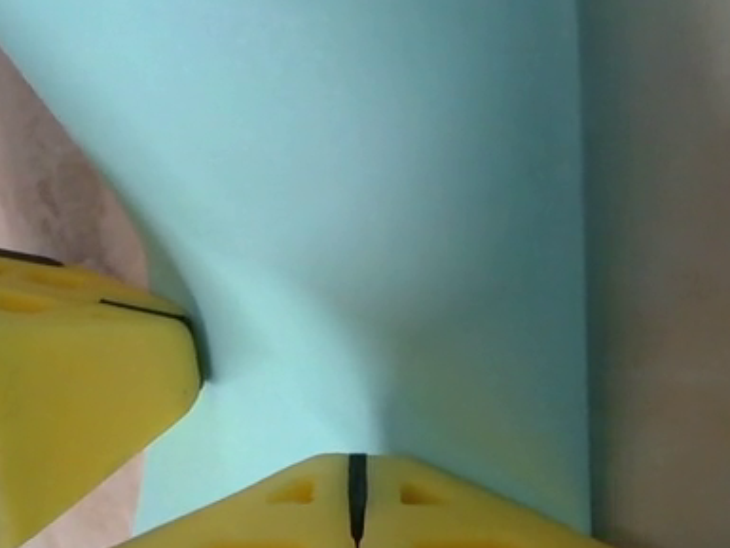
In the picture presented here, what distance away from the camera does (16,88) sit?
0.175 meters

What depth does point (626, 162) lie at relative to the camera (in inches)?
2.49

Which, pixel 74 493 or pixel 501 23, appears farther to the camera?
pixel 74 493

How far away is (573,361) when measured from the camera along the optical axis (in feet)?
0.229

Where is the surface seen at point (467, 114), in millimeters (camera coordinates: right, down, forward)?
(9, -15, 68)

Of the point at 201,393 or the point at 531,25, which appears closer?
the point at 531,25

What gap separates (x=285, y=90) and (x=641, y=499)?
55mm

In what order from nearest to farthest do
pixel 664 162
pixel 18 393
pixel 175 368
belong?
pixel 664 162, pixel 18 393, pixel 175 368

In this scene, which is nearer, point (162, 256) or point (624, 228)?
point (624, 228)

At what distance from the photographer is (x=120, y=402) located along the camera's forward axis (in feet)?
0.387

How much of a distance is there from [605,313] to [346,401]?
0.040 m

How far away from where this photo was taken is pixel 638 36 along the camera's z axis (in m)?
0.059

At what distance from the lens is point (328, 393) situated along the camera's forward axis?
100mm

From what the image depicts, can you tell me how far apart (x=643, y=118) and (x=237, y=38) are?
0.046 m

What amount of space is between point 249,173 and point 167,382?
1.86 inches

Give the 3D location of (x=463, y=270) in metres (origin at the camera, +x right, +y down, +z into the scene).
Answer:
(0.010, 0.000, 0.075)

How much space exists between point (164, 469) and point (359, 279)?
8.9cm

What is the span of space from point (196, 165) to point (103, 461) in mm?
49

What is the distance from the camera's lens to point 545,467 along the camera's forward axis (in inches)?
3.02

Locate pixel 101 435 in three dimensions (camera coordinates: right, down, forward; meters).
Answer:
(-0.040, 0.025, 0.116)

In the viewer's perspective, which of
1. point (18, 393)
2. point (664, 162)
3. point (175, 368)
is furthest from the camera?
point (175, 368)

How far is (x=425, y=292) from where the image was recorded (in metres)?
0.080

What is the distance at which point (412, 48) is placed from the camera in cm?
6.8
